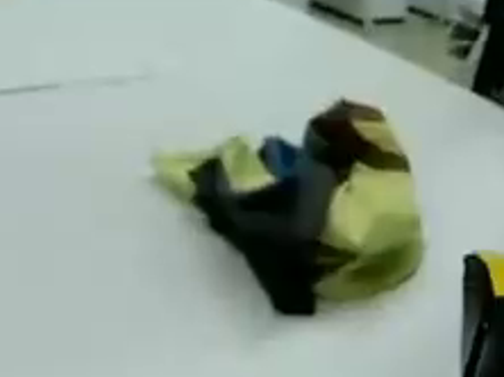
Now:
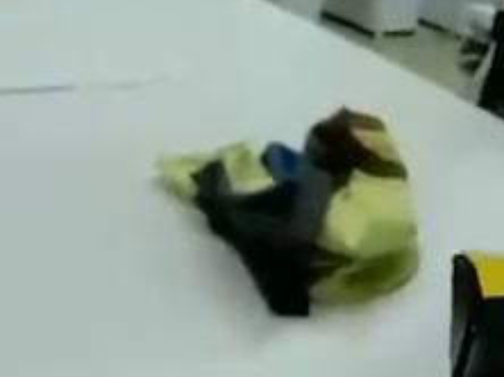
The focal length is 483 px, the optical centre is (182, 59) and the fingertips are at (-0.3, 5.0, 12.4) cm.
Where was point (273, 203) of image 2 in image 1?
[274, 200]
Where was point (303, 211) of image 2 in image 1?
[306, 207]
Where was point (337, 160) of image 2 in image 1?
[338, 153]
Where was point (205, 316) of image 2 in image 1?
[205, 315]
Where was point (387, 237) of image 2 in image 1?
[391, 231]
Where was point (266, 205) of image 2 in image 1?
[267, 203]
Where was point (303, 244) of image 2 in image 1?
[306, 241]
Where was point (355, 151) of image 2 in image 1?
[356, 143]
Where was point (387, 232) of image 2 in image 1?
[391, 226]
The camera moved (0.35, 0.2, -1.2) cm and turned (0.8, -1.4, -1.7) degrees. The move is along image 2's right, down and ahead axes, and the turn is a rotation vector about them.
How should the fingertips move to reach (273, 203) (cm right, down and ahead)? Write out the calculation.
Same point in image 1: (274, 200)
Lens distortion: too large to triangulate
Estimated depth ≈ 31.6 cm
Right of the camera ≈ 6.2 cm
Down from the camera ≈ 9.8 cm
From the fingertips = (right, down, depth) - fingertips = (6.2, 9.8, 31.6) - (-0.3, 5.0, 12.4) = (6.5, 4.8, 19.2) cm
Between the fingers? no
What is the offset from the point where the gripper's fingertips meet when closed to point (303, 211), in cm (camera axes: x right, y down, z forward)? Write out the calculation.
Same point in image 1: (306, 207)
Lens distortion: too large to triangulate
Estimated depth ≈ 30.4 cm
Right of the camera ≈ 8.1 cm
Down from the camera ≈ 10.1 cm
From the fingertips = (right, down, depth) - fingertips = (8.1, 10.1, 30.4) - (-0.3, 5.0, 12.4) = (8.4, 5.1, 18.0) cm
Between the fingers? no
